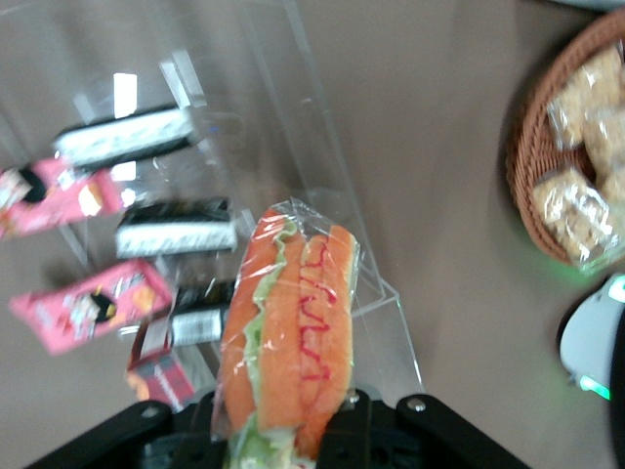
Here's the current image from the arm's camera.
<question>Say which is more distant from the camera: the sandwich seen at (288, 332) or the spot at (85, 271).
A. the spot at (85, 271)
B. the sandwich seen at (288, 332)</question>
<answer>A</answer>
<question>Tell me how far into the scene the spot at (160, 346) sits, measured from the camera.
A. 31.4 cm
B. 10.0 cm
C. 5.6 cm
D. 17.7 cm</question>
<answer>A</answer>
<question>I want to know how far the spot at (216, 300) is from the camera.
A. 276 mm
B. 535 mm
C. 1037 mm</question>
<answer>A</answer>
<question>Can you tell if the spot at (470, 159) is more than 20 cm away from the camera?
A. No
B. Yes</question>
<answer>B</answer>
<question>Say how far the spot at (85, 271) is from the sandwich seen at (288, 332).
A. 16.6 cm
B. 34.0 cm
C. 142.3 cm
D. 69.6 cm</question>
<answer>B</answer>
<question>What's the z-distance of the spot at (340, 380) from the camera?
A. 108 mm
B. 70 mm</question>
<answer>A</answer>
